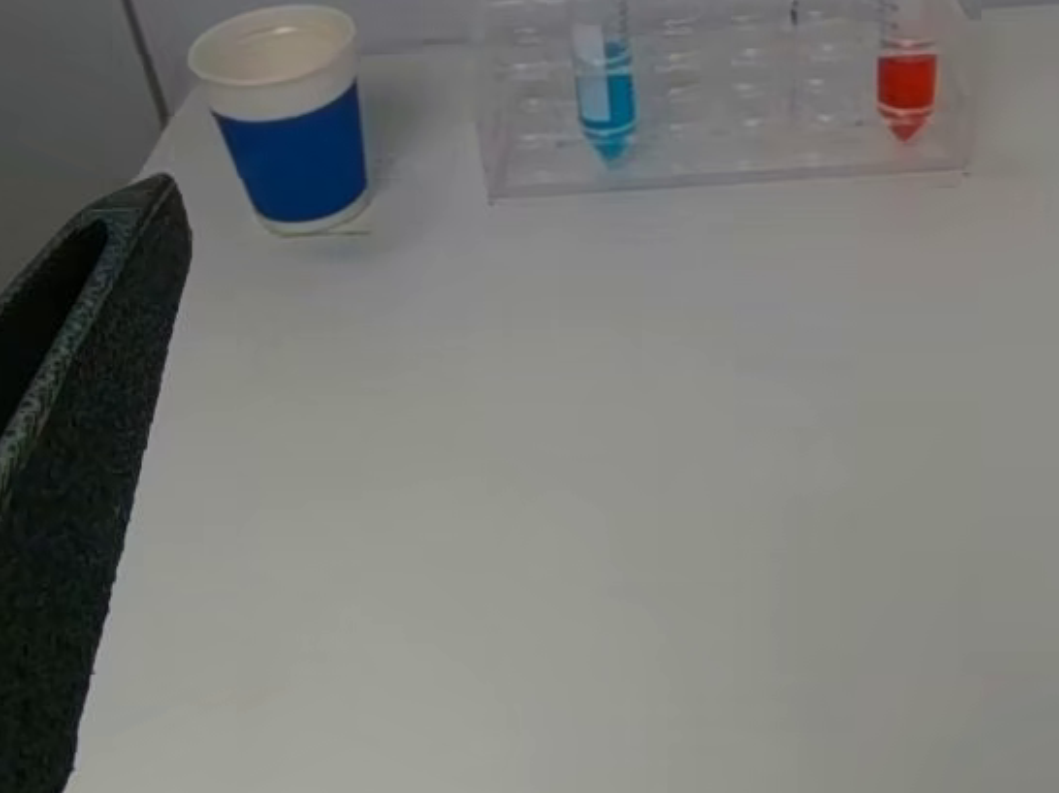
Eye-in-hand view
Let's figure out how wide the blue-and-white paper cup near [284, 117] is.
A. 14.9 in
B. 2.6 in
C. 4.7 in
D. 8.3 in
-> B. 2.6 in
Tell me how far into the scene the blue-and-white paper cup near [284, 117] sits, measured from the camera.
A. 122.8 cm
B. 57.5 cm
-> B. 57.5 cm
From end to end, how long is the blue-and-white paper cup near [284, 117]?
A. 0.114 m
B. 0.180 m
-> A. 0.114 m
